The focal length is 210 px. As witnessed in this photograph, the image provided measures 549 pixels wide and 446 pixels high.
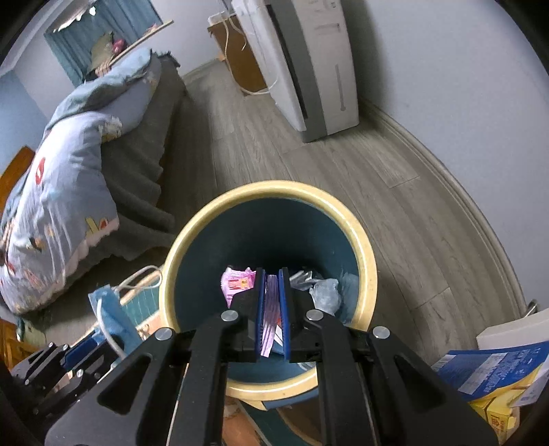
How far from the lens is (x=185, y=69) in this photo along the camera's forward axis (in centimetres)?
197.8

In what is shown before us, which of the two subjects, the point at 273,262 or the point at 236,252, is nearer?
the point at 236,252

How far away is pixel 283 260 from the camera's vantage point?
1.322ft

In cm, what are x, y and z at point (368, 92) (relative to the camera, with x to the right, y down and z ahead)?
(33.1, -45.2, 56.3)

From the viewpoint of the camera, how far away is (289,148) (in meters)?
0.693

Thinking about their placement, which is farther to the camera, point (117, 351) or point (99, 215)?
point (99, 215)

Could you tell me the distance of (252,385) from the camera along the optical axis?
158 millimetres

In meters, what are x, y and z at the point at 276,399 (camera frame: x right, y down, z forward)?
(0.004, 0.158, 0.142)

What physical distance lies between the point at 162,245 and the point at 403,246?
629 millimetres

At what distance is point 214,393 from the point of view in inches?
1.61

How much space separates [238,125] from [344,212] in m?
0.838

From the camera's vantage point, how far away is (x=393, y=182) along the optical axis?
1.662 ft

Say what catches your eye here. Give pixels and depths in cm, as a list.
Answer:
- pink snack wrapper (237,282): 14.9 cm
- bin (193,234): 27.8 cm

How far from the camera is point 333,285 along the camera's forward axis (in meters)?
0.341

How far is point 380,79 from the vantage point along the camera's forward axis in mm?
464

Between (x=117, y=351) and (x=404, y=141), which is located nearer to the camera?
(x=117, y=351)

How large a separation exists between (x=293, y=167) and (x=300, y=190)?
0.418m

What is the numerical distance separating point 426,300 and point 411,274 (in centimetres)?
7.2
